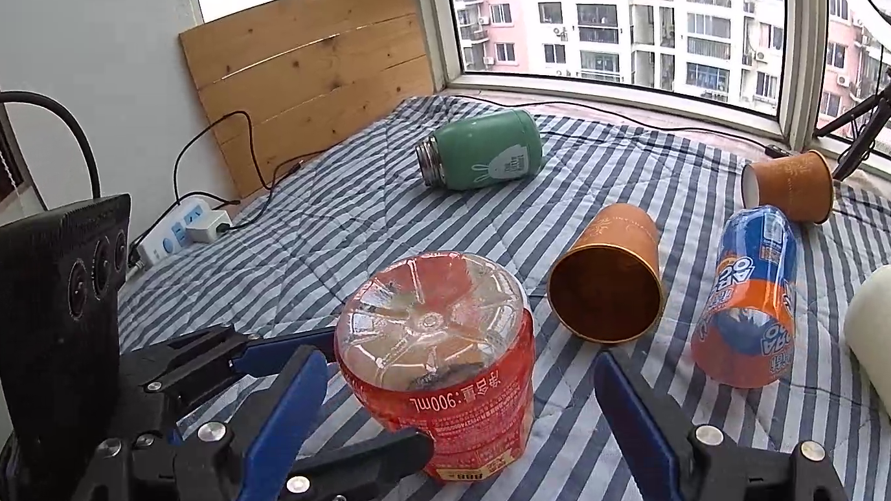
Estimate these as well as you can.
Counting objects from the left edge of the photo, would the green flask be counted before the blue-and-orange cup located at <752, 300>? yes
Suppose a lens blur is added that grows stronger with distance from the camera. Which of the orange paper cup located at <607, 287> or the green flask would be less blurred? the orange paper cup
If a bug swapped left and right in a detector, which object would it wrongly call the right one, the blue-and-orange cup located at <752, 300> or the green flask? the green flask
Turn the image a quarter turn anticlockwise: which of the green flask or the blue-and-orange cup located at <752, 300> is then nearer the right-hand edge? the blue-and-orange cup
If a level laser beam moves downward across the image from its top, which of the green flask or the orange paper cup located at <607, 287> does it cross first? the green flask
